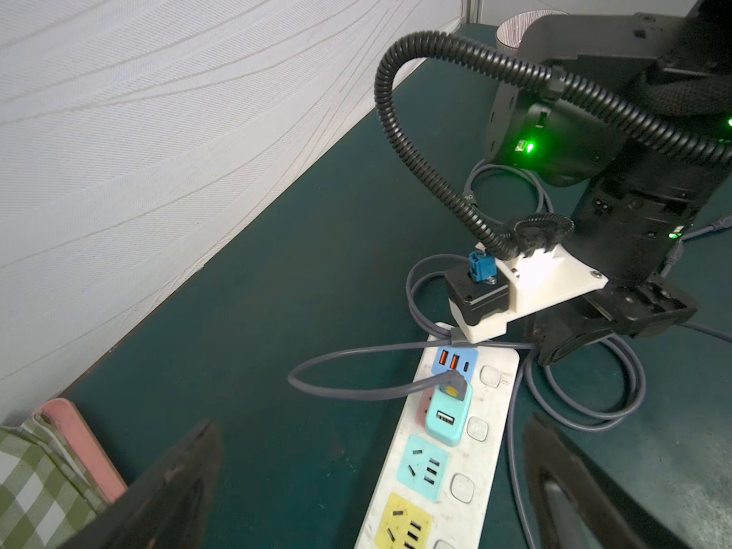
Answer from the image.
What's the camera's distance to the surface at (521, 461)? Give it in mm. ~262 millimetres
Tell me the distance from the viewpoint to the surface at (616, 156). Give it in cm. ~17.4 centimetres
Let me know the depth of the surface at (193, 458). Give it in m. ~0.082 metres
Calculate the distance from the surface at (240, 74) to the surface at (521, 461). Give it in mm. ~493 millimetres
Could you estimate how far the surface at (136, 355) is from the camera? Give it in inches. ~15.3 inches
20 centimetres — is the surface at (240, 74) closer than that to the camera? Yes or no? No
